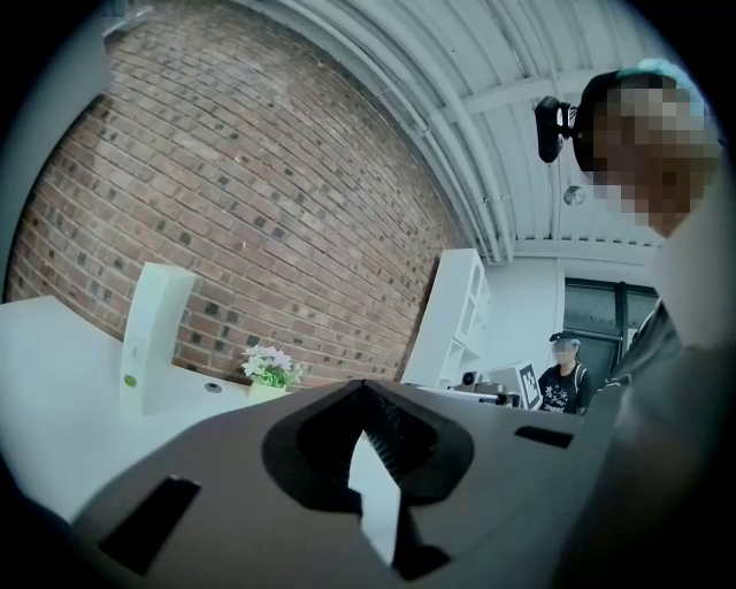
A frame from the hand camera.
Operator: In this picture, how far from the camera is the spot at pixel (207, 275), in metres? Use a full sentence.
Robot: The camera is separated from the spot at pixel (207, 275) by 0.462 metres.
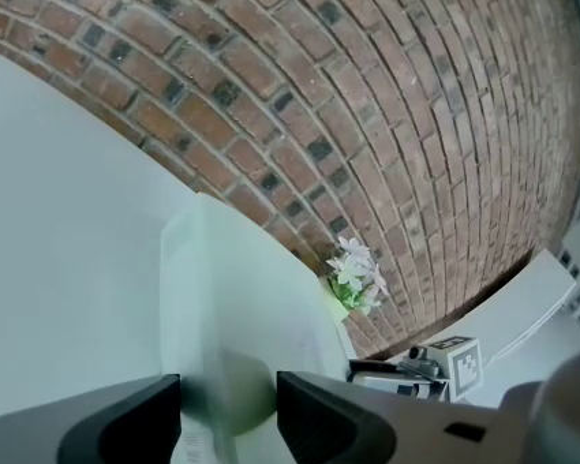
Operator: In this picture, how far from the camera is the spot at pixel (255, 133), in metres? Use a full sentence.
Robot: The camera is separated from the spot at pixel (255, 133) by 0.370 metres.
